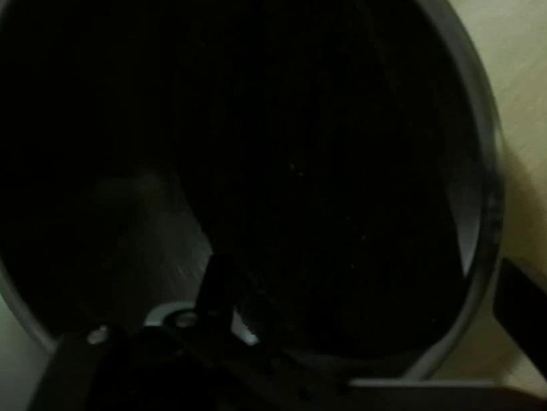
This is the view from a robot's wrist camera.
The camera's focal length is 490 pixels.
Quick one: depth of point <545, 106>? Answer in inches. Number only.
9.9

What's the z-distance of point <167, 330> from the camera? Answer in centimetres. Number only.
11.1

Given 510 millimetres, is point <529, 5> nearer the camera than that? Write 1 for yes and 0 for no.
1

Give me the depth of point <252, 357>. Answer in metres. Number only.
0.093

